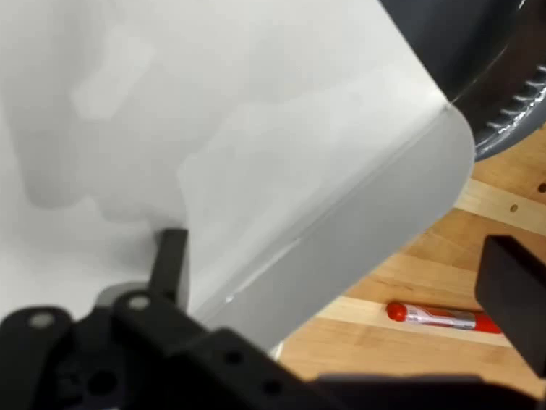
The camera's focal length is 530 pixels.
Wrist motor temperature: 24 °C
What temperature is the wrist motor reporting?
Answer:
24 °C
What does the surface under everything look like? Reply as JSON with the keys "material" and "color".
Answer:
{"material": "wood", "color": "light brown"}
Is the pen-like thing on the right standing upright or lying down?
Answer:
It is lying down on its side.
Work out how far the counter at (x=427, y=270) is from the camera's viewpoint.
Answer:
46 centimetres
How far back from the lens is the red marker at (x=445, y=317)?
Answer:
48 centimetres
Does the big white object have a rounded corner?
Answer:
Yes, it does.
